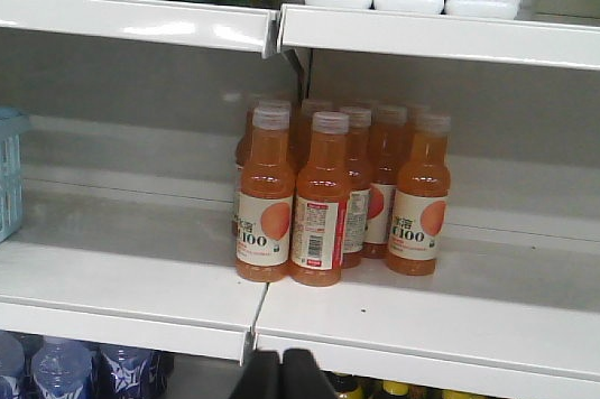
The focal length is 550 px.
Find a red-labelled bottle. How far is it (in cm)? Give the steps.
Position in the image: (359, 165)
Opposite edges: (355, 106), (357, 263)
Span in the image = √((357 − 355)² + (263 − 106)²) = 157 px
Real span ≈ 19.6 cm
Distance = focal length × real span / span in the image = 550 × 19.6 / 157 = 68.7 cm
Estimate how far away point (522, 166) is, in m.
0.795
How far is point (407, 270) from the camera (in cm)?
70.3
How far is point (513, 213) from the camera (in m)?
0.819
